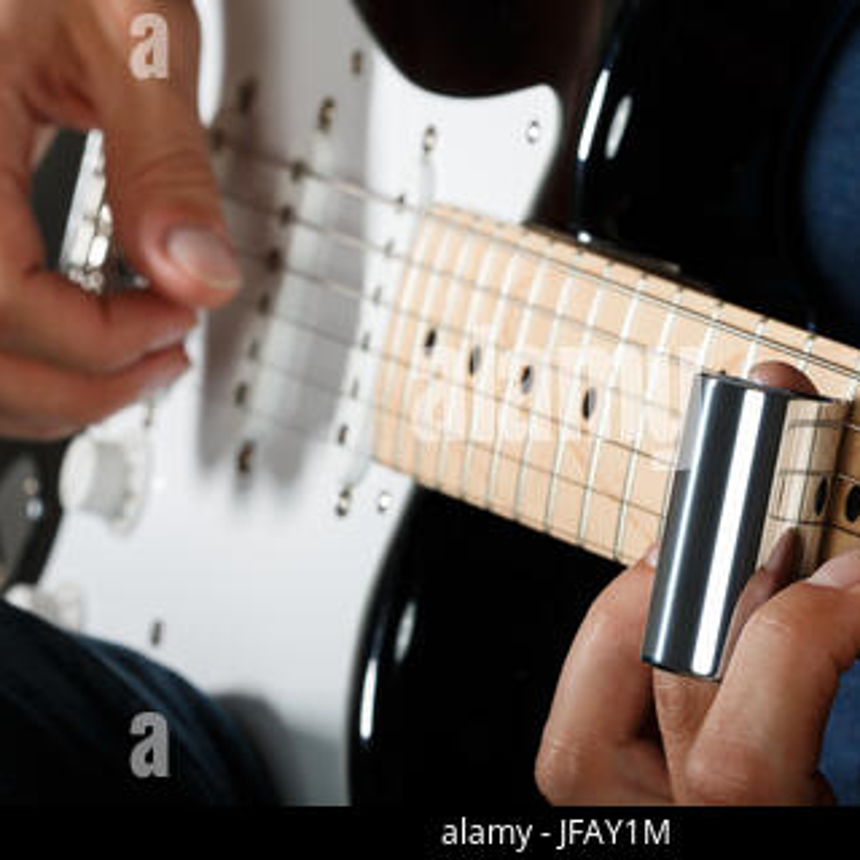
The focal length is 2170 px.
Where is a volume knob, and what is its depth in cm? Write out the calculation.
Location: (100, 479)
Edges: (76, 439), (130, 520)
Size in the image = √((130 − 76)² + (520 − 439)²) = 97 px
True size ≈ 2.5 cm
Depth = focal length × true size ÷ size in the image = 2170 × 2.5 ÷ 97 = 55.9 cm
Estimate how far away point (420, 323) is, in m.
0.47
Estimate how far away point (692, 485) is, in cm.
35.9
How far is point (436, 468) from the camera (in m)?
0.46
